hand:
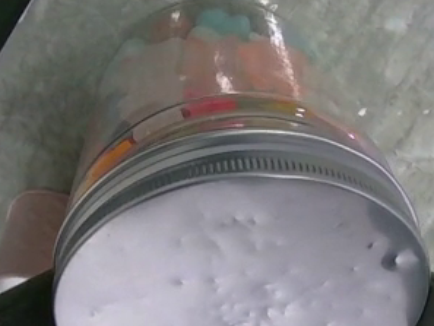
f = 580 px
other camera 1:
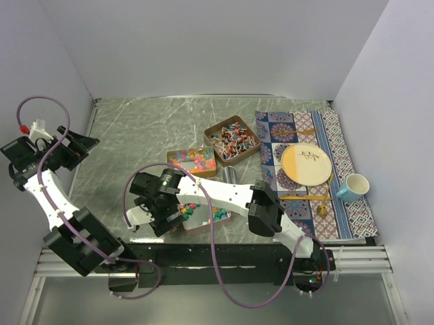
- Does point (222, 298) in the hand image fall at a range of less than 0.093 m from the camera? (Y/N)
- N
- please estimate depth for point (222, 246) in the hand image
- 0.110 m
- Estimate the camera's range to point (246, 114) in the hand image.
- 0.116 m
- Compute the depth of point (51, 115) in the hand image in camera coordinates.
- 0.214 m
